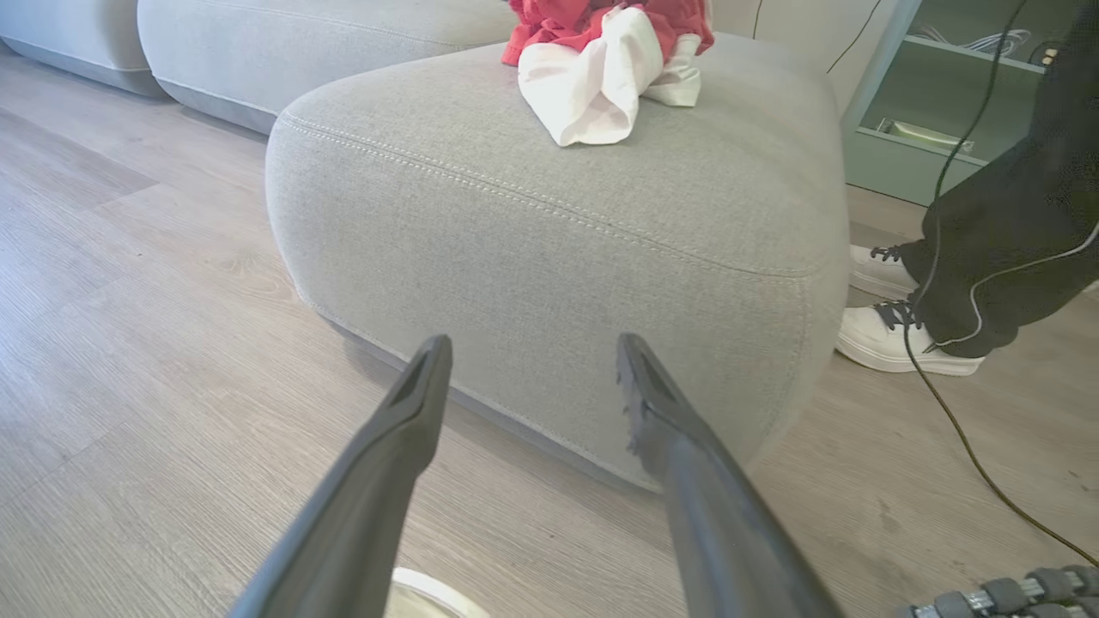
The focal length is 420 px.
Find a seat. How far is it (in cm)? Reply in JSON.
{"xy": [557, 257], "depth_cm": 29.7}
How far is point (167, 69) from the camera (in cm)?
112.4
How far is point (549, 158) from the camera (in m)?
0.315
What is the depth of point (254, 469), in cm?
46.7
